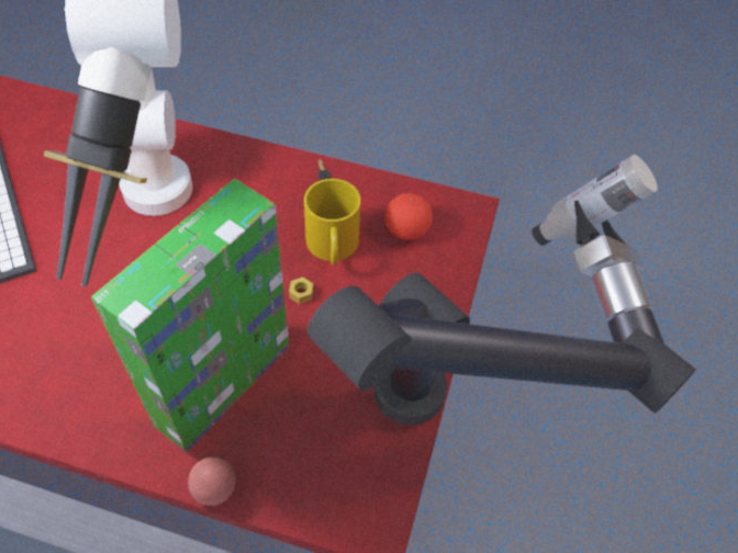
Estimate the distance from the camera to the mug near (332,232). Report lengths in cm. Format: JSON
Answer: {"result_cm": 106.2}
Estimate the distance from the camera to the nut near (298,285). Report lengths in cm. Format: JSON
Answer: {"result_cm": 109.6}
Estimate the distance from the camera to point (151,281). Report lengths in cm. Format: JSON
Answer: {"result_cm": 73.1}
